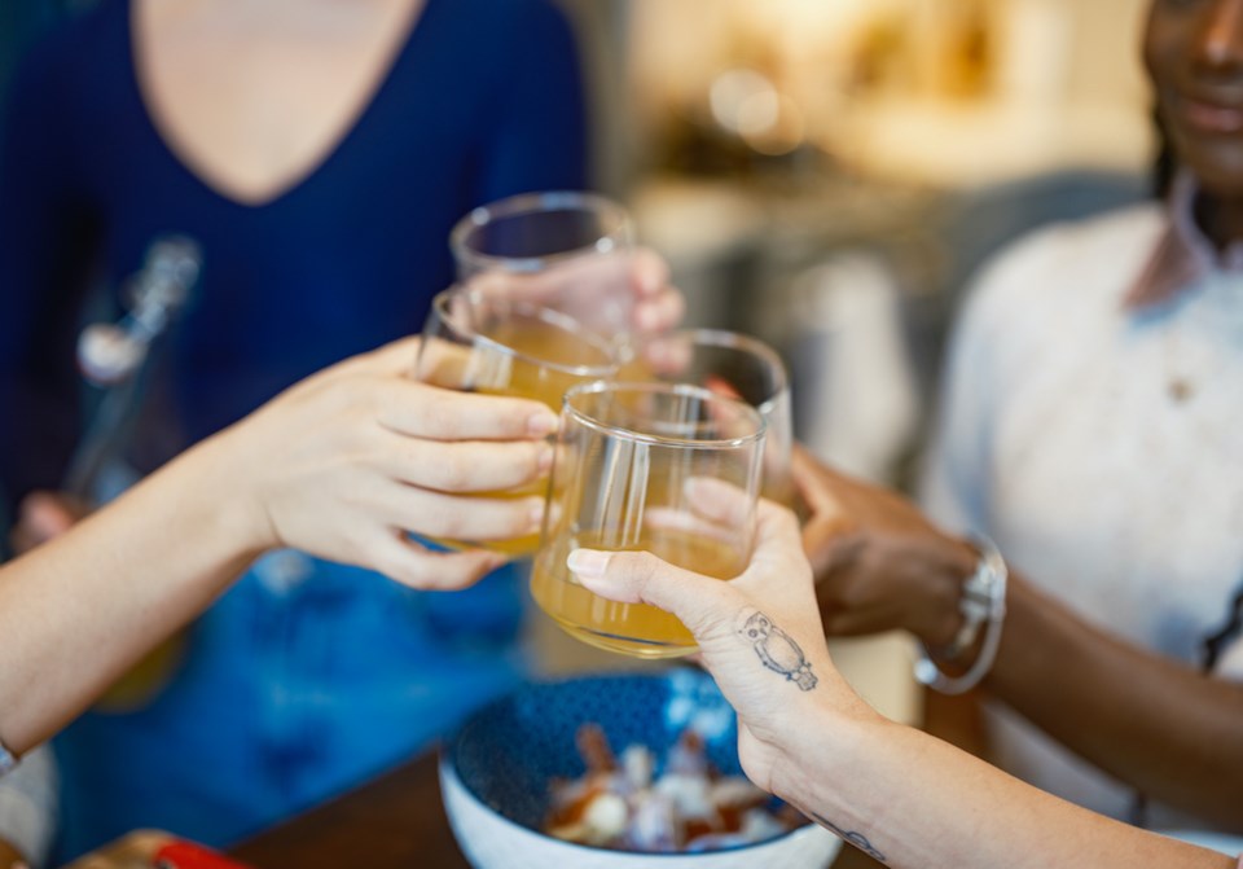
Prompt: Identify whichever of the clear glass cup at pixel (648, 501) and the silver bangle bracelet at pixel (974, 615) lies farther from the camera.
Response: the silver bangle bracelet

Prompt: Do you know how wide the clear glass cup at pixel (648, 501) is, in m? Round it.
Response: 0.09 m

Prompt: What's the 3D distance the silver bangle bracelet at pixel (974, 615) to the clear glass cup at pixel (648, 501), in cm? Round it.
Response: 22 cm

